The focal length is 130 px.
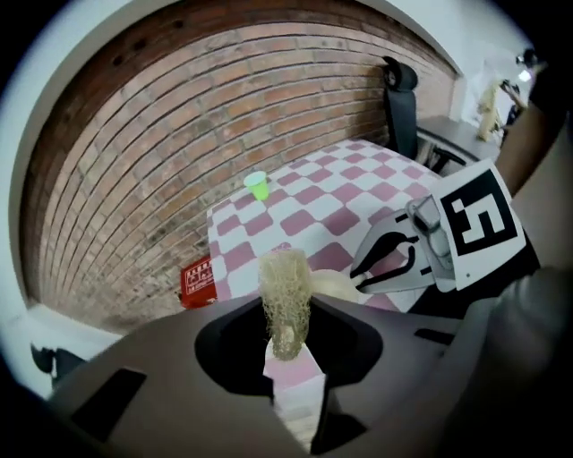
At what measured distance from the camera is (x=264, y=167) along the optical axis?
1.708 feet

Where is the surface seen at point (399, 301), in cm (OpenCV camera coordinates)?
(21.0, 13.5, 19.1)

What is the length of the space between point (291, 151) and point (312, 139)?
4.41 inches

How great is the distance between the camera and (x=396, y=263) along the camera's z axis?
0.760 feet

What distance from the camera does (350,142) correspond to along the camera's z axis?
57.2cm

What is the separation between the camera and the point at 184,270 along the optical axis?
648 millimetres

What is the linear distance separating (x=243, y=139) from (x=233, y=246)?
0.367 metres

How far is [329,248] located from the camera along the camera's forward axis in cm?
29.4

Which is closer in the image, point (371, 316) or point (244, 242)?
point (371, 316)

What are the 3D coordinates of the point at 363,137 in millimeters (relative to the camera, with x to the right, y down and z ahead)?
(430, -513, 619)

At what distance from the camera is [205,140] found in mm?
360

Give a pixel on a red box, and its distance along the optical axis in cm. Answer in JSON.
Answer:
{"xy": [198, 279], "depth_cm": 59.5}

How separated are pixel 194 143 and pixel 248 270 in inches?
16.99

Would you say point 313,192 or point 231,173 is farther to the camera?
point 231,173

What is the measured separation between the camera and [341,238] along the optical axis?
30.0 centimetres

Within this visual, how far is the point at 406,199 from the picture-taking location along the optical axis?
12.16 inches

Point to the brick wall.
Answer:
[161,135]

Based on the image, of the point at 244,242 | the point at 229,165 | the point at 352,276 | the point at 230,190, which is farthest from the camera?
the point at 230,190

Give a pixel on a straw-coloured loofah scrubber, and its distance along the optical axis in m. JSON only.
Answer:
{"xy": [286, 300], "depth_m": 0.079}

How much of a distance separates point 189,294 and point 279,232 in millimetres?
606
